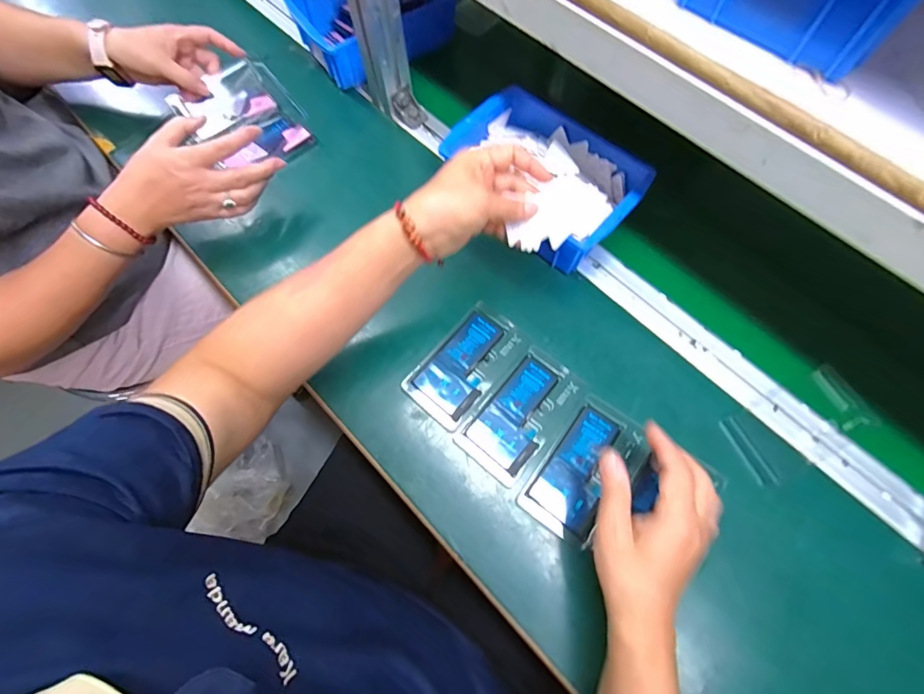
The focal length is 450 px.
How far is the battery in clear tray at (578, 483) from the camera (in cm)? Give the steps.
Edges: (637, 425), (557, 535)
Physical size: about 12.6 cm
Size in pixels = sqrt((637 - 557)^2 + (535 - 425)^2) = 136 px
Distance from the camera = focal length * physical size / size in pixels = 450 * 12.6 / 136 = 41.7 cm
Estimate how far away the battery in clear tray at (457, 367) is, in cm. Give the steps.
Edges: (510, 321), (424, 411)
Physical size: about 12.6 cm
Size in pixels = sqrt((510 - 424)^2 + (411 - 321)^2) = 124 px
Distance from the camera = focal length * physical size / size in pixels = 450 * 12.6 / 124 = 45.7 cm
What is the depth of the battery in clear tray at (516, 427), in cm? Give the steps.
Edges: (565, 367), (479, 465)
Physical size: about 12.6 cm
Size in pixels = sqrt((565 - 479)^2 + (465 - 367)^2) = 130 px
Distance from the camera = focal length * physical size / size in pixels = 450 * 12.6 / 130 = 43.6 cm
